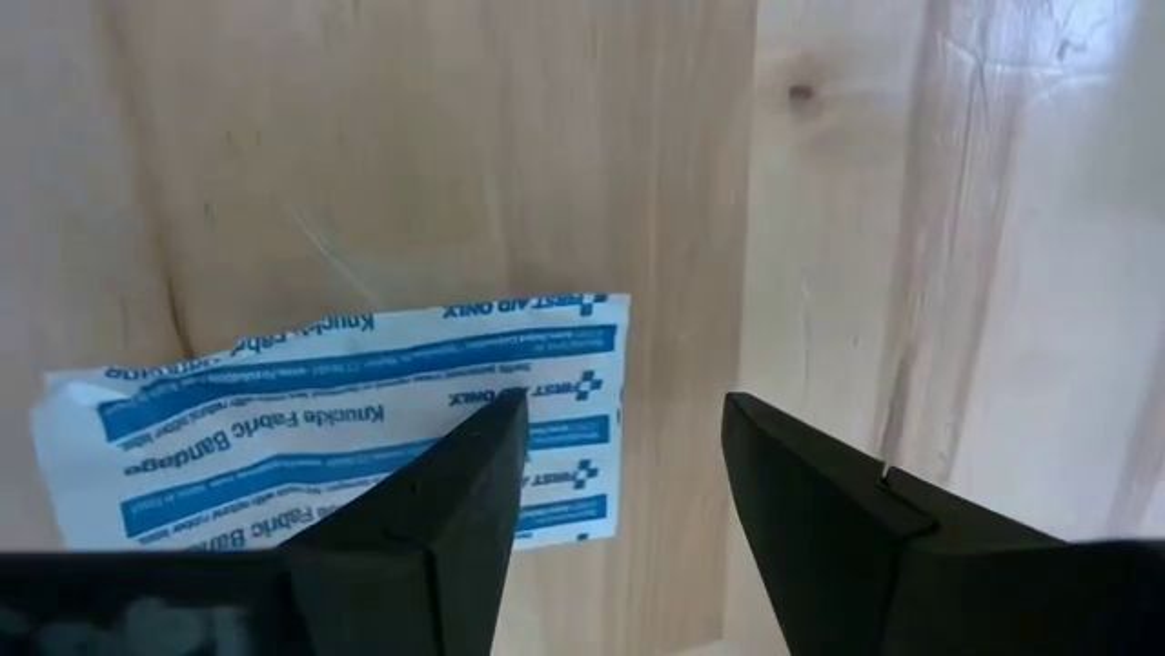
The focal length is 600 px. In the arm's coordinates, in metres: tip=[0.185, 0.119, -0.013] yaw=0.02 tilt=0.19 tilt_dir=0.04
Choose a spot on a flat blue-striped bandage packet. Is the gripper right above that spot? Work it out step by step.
Flat blue-striped bandage packet: pixel (346, 429)
Going straight down, the gripper lands at: (631, 418)
Gap right in the image: about -0.050 m
Gap up in the image: about 0.004 m
Image right, in the arm's axes = (cos(yaw), sin(yaw)) = (cos(0.02), sin(0.02)) = (1.000, 0.020)
Image up, in the arm's axes = (-sin(yaw), cos(yaw)) = (-0.020, 1.000)
Move = gap right * image right + gap up * image up = -0.050 * (1.000, 0.020) + 0.004 * (-0.020, 1.000) = (-0.050, 0.003) m
New position = tip + move = (0.185, 0.119) + (-0.050, 0.003) = (0.135, 0.122) m
Distance to move = sqrt((-0.050)^2 + 0.003^2) = 0.050 m
Lined up (within 0.02 m)? 0.050 >= 0.02, so no
